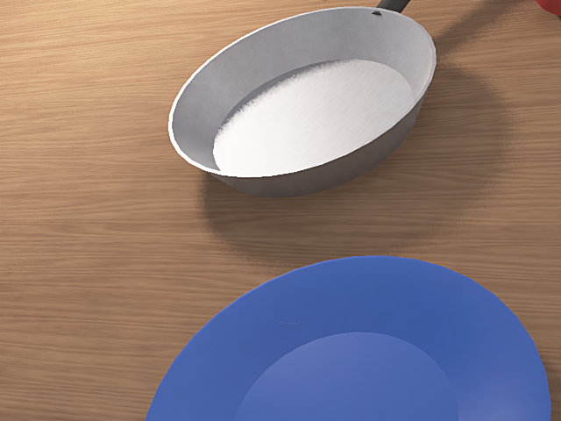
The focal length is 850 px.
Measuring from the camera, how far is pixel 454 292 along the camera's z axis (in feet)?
1.790

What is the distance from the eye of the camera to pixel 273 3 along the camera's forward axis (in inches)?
37.52

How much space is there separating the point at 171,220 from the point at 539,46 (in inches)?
13.93

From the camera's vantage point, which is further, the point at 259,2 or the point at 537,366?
the point at 259,2

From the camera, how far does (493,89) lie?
0.717 meters

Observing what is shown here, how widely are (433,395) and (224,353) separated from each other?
0.476 ft

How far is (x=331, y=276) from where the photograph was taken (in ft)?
1.935

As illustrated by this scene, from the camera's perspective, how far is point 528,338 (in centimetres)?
49.9

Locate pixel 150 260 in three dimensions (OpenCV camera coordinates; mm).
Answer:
(-106, 40, 692)

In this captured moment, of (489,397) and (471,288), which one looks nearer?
(489,397)

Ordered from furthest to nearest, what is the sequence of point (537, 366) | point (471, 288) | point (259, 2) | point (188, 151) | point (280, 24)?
point (259, 2), point (280, 24), point (188, 151), point (471, 288), point (537, 366)

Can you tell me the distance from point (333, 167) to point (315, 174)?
0.015 metres

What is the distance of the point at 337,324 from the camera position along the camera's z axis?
572 mm

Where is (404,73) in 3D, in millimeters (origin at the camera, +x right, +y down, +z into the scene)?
(112, -123, 762)

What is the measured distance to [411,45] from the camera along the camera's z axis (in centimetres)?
75.0

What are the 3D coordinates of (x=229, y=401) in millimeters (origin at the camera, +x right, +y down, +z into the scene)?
(-33, 124, 553)

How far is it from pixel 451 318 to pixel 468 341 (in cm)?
2.1

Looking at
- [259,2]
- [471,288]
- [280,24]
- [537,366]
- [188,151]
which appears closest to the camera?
[537,366]

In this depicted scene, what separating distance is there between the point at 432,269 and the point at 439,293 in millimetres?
18

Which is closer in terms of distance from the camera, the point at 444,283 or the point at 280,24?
the point at 444,283

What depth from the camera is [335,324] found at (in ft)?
1.881

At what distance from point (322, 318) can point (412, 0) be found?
420 millimetres

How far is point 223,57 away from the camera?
0.815 metres
